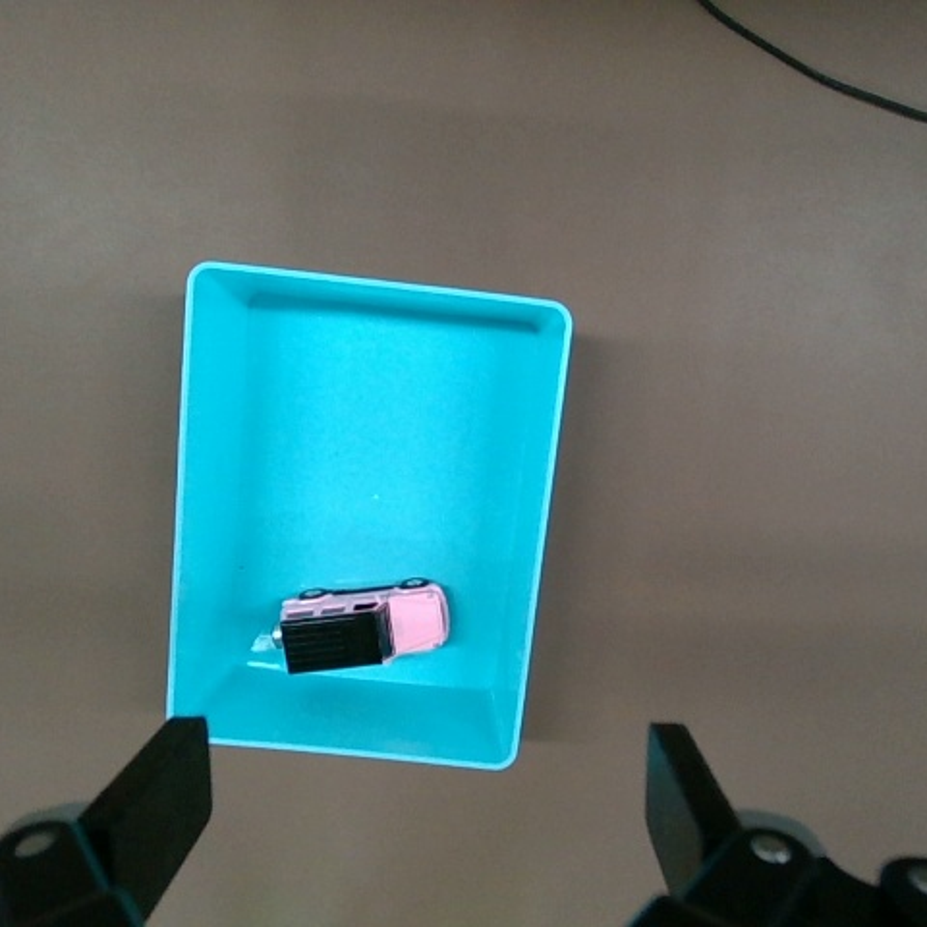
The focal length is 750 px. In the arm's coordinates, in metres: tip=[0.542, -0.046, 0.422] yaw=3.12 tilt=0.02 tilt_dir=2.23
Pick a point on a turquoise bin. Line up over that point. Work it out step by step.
Turquoise bin: at (369, 423)
Where the gripper would land: (458, 473)
Gap right in the image: about -0.067 m
Gap up in the image: about 0.041 m
Image right, in the arm's axes = (cos(yaw), sin(yaw)) = (cos(3.12), sin(3.12)) = (-1.000, 0.022)
Image up, in the arm's axes = (-sin(yaw), cos(yaw)) = (-0.022, -1.000)
Move = gap right * image right + gap up * image up = -0.067 * (-1.000, 0.022) + 0.041 * (-0.022, -1.000) = (0.066, -0.042) m
Goal = tip + move = (0.542, -0.046) + (0.066, -0.042) = (0.608, -0.088) m
Length of the move = sqrt(0.066^2 + (-0.042)^2) = 0.078 m
Lined up already (within 0.02 m)? 0.078 >= 0.02, so no
